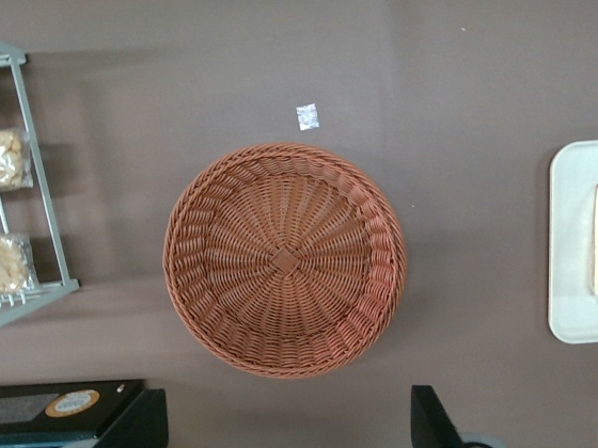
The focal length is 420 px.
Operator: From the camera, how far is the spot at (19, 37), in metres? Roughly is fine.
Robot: 0.55 m
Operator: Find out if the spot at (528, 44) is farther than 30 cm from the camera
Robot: yep
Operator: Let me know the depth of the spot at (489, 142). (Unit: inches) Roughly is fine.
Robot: 20 in
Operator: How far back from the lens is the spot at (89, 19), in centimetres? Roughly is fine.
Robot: 54 cm
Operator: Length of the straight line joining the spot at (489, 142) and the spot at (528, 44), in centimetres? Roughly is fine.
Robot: 12 cm
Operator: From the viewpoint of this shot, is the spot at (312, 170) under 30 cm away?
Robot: nope
